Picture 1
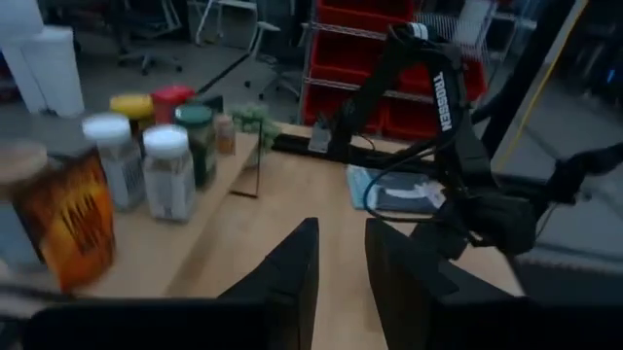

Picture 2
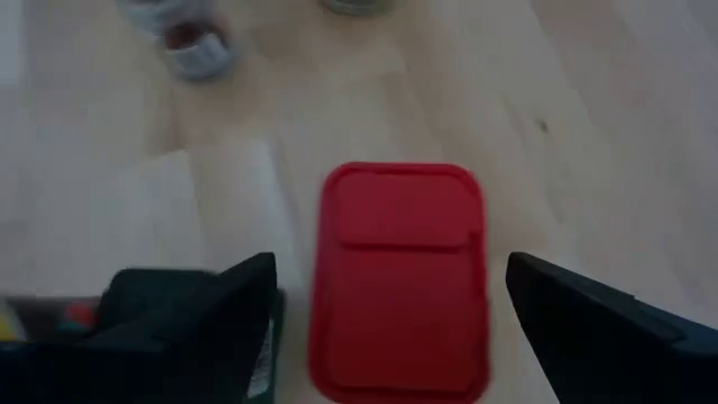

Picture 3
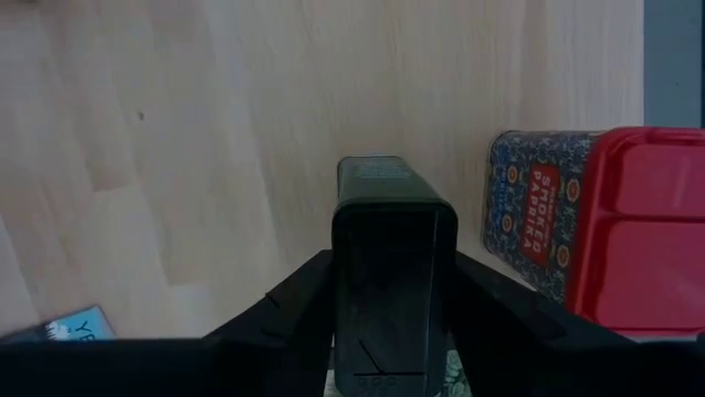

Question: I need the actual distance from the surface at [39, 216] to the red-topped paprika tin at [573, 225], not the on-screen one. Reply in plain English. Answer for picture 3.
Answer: Close to 0.41 meters.

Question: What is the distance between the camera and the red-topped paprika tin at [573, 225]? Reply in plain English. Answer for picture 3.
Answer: Roughly 0.12 meters.

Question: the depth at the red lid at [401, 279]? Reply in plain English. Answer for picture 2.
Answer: 0.10 meters from the camera.

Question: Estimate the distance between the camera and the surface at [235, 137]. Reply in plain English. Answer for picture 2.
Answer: Close to 0.20 meters.

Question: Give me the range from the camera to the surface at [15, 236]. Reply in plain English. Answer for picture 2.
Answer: 0.19 meters.

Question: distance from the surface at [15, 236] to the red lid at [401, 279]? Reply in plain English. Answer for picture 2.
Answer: Best guess: 0.21 meters.

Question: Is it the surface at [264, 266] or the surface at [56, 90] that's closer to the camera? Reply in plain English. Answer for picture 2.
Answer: Should be the surface at [264, 266].

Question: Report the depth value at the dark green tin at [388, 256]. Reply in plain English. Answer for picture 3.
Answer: The depth is 0.09 meters.

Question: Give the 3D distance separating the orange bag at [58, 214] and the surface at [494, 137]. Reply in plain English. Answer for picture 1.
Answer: ~0.83 meters

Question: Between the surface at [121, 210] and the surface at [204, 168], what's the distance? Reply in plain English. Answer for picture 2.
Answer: That's roughly 0.05 meters.

